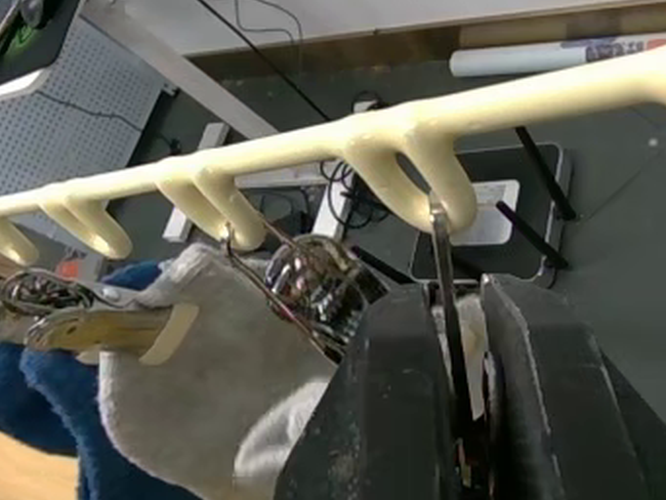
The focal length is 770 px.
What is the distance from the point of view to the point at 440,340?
0.08 meters

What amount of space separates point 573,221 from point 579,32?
0.34m

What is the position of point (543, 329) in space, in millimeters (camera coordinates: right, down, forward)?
(22, 8, 78)

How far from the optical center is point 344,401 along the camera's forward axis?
7.1 cm

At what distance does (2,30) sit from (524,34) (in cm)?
82.0

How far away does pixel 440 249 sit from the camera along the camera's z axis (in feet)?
0.31

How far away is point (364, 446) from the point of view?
64 mm

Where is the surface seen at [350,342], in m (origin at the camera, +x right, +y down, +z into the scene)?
(0.002, 0.010, 0.084)

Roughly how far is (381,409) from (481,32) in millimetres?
1348

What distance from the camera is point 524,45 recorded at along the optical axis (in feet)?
4.28

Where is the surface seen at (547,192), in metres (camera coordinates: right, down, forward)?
(0.320, -0.086, 1.115)

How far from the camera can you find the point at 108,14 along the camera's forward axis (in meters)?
1.10

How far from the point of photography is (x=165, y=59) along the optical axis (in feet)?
3.87

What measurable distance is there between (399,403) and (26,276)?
12.6 cm

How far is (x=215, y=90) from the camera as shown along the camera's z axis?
4.100 feet

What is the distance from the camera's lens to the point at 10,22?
3.582ft

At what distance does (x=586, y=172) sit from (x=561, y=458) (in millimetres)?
1149
